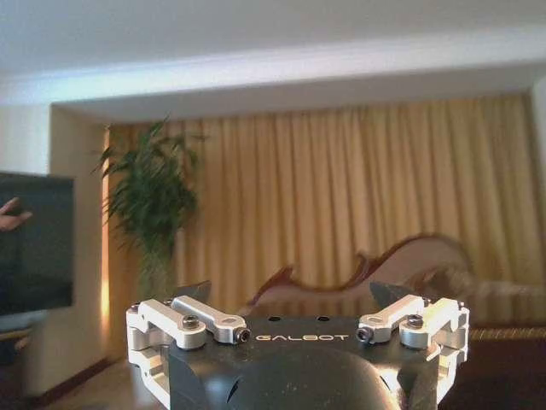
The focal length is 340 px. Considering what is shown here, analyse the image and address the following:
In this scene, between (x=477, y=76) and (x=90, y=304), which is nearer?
(x=477, y=76)

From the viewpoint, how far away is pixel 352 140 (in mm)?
3148

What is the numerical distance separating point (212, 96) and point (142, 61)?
0.561 m

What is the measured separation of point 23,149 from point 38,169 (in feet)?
0.698

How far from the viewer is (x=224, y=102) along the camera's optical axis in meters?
2.857

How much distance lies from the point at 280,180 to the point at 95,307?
203.5 cm

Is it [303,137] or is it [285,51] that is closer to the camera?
[285,51]

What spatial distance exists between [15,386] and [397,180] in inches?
133.32

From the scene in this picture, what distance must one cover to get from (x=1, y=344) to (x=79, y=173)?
139.1cm

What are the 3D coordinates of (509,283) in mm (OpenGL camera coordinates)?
(1972, -621, -2798)

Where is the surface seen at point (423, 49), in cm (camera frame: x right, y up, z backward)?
(107.3, 114.7, -240.7)

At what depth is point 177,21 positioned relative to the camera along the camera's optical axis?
6.845 feet

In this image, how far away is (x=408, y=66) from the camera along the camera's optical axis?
94.75 inches

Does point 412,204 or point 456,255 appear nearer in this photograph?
point 456,255

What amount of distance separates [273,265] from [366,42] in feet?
6.453

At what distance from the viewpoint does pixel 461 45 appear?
2.386m

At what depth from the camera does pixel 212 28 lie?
2173 millimetres

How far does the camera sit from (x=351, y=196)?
3085 mm

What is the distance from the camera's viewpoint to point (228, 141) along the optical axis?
326.9 centimetres

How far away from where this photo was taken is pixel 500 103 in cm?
312.9

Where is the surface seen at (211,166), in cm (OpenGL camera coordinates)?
(-61.4, 40.7, -325.0)
